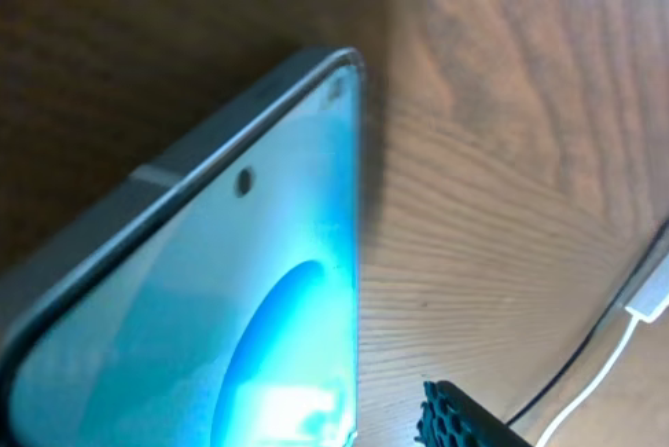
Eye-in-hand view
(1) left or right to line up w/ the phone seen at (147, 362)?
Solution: I'd say left.
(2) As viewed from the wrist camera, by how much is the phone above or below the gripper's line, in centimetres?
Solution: 3.4 cm up relative to the gripper axis.
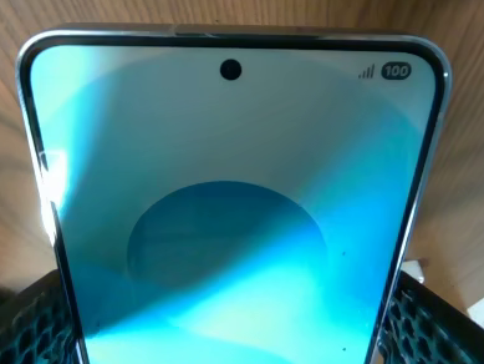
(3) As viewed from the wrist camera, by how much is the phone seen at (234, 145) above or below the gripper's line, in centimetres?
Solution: 4.2 cm up relative to the gripper axis.
